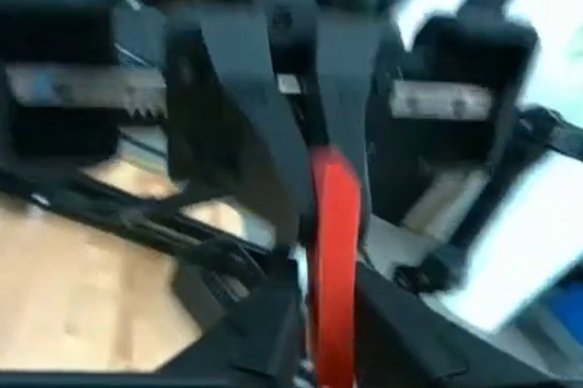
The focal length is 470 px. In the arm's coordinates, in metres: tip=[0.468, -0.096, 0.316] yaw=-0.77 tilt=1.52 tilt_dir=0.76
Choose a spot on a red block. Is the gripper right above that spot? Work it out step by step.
Red block: at (337, 346)
Where the gripper would land: below the image
Offset right in the image: about 0.001 m
Offset up in the image: about -0.023 m, ignoring height (the point only appears above the landing spot because of the viewpoint)
Image right, in the arm's axes = (cos(yaw), sin(yaw)) = (cos(-0.77), sin(-0.77)) = (0.718, -0.696)
Image up, in the arm's axes = (-sin(yaw), cos(yaw)) = (0.696, 0.718)
Move = offset right * image right + offset up * image up = 0.001 * (0.718, -0.696) + (-0.023) * (0.696, 0.718) = (-0.015, -0.017) m
Target = tip + move = (0.468, -0.096) + (-0.015, -0.017) = (0.453, -0.113) m
Length of the move = sqrt((-0.015)^2 + (-0.017)^2) = 0.023 m
Lined up (within 0.02 m)? 0.023 >= 0.02, so no
